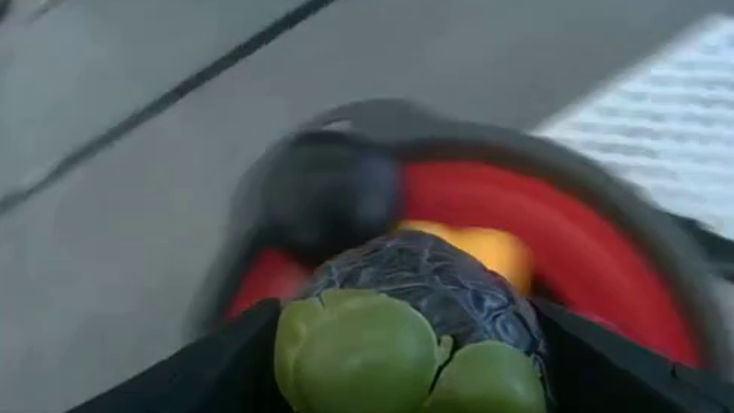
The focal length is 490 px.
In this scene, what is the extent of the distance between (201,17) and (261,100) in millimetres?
567

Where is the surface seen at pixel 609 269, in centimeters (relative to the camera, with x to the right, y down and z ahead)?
(9.0, 2.3, 18.0)

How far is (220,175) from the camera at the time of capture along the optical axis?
1.651 meters

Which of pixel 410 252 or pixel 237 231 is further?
pixel 237 231

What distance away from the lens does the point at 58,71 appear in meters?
2.159

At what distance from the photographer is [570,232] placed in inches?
7.44

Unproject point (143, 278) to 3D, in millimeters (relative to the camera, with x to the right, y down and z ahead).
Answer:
(-727, 234, 1571)

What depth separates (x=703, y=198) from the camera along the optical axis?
0.243 m

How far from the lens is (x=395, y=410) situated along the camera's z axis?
0.073 meters

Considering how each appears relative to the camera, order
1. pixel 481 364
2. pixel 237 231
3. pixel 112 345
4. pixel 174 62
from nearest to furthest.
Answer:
pixel 481 364
pixel 237 231
pixel 112 345
pixel 174 62

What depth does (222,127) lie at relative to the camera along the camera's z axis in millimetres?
1736

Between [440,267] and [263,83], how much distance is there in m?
1.773

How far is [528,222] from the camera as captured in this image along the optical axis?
19.6 cm

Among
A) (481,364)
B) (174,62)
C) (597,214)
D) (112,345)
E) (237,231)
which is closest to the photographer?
(481,364)

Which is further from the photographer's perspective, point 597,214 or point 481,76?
point 481,76

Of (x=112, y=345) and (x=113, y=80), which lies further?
(x=113, y=80)

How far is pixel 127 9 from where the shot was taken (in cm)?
218.1

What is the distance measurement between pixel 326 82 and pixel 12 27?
1799 millimetres

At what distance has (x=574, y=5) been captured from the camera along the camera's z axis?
151.8cm

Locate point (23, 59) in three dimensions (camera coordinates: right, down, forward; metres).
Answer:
(-1.590, -0.678, 2.273)

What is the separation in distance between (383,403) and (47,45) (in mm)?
2743

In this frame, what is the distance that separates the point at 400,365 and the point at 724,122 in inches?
10.48

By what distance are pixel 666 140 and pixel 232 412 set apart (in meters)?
0.268
